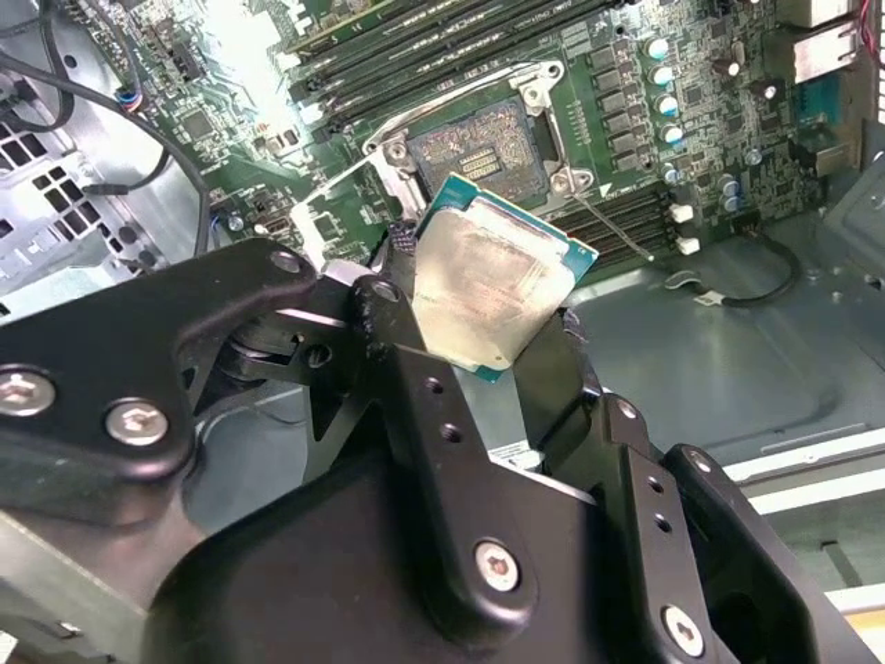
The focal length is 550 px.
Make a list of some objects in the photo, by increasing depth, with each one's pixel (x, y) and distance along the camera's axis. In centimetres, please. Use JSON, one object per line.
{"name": "black cable", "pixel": [134, 86], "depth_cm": 24.6}
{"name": "black cable", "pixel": [67, 100], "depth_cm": 25.2}
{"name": "green motherboard", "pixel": [343, 121], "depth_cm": 26.3}
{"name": "black cable", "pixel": [780, 249], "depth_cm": 26.7}
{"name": "black cable", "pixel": [191, 170], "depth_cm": 27.3}
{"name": "black cable", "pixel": [103, 188], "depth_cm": 29.7}

